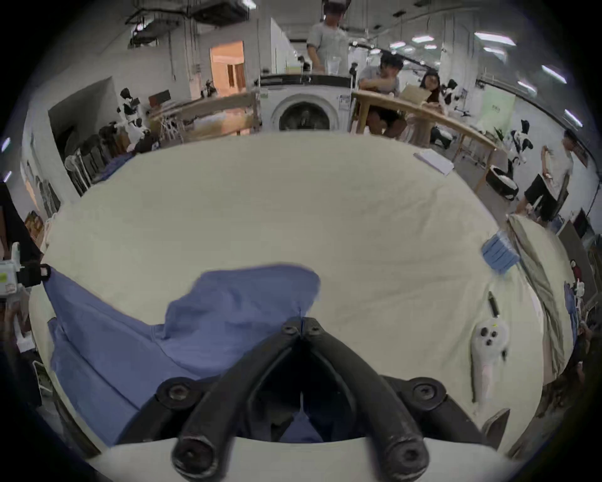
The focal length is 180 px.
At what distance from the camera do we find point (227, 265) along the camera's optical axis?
254mm

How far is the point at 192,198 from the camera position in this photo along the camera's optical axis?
1.203 ft

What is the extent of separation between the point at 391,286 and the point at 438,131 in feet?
13.247

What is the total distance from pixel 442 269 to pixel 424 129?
2000 mm

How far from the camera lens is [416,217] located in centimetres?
32.7

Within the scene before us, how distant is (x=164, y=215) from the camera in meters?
0.331

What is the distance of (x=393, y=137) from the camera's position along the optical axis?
1535mm

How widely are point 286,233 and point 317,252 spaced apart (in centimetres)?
6.3

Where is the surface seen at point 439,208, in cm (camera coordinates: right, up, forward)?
(34.7, 8.2, 35.4)

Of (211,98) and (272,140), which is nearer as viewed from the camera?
(272,140)

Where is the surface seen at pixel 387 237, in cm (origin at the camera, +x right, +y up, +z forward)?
(15.1, 0.6, 29.1)

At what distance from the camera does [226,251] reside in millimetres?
271

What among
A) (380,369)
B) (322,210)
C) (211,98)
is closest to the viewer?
(380,369)

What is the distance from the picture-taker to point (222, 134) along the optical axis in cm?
115.6

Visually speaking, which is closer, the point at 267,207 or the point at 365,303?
the point at 365,303

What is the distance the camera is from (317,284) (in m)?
0.231

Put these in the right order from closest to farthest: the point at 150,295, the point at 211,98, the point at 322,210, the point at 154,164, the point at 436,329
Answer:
the point at 436,329, the point at 150,295, the point at 322,210, the point at 154,164, the point at 211,98

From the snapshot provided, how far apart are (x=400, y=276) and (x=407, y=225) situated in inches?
4.85

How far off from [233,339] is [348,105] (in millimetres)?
1279

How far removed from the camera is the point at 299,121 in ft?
3.413

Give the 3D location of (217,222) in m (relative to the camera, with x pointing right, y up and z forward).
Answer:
(-0.157, 0.035, 0.312)

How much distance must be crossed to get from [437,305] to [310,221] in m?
0.254

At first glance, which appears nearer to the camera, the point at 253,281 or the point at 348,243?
the point at 253,281
